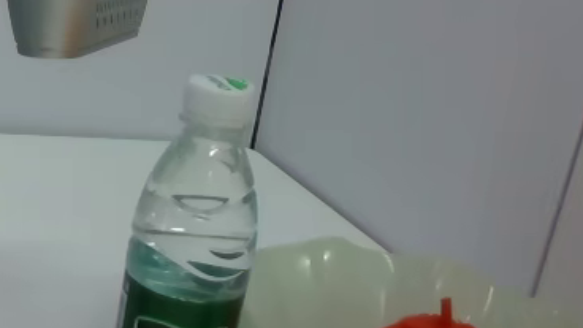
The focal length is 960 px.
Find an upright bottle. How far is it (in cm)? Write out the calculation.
Location: (189, 278)
Edge pixels: (126, 251), (249, 273)
Size in the image = √((249 - 126)² + (273 - 251)²) = 125 px
Physical size ≈ 5.8 cm
Depth = focal length · physical size / size in the image = 960 · 5.8 / 125 = 44.5 cm
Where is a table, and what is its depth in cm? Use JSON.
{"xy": [32, 230], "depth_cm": 68.7}
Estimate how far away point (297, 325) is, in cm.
57.0
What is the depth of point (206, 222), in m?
0.433
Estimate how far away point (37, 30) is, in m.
0.345
